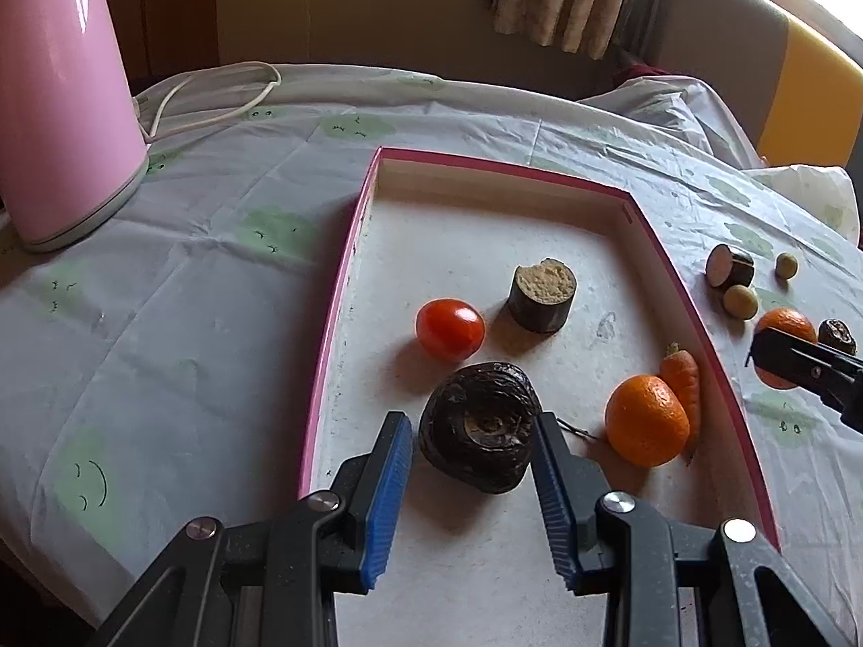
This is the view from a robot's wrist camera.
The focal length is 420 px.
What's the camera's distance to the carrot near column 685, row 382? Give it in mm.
191 millimeters

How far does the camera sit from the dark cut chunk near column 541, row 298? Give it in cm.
19.9 centimeters

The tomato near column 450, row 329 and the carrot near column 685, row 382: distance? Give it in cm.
12.3 centimeters

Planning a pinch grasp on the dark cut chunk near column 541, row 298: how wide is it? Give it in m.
0.031 meters

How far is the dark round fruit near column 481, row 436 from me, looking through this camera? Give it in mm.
144 millimeters

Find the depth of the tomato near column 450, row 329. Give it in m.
0.176 meters

